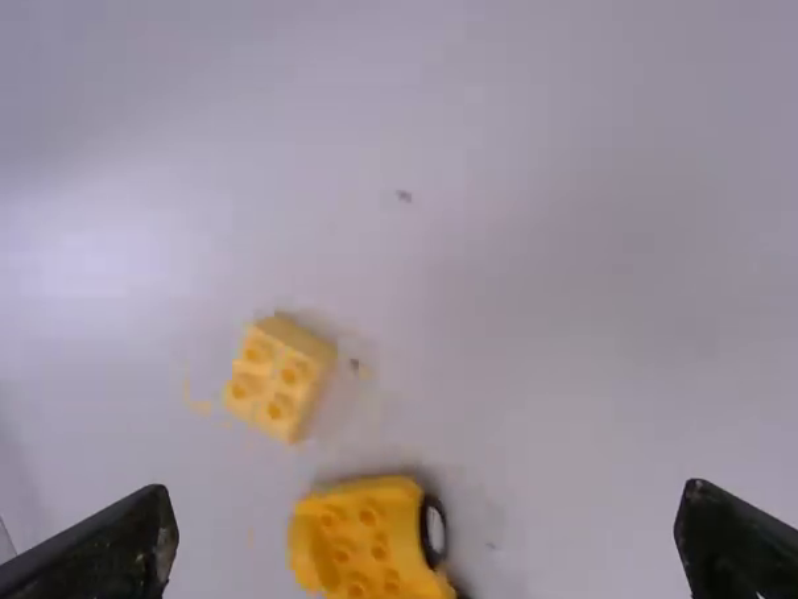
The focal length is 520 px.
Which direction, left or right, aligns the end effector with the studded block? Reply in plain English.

For alignment with the studded block, the direction of travel is left.

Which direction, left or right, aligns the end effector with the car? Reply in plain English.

For alignment with the car, the direction of travel is left.

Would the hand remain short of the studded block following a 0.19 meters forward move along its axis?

No.

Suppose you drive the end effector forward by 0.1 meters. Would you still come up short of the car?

No.

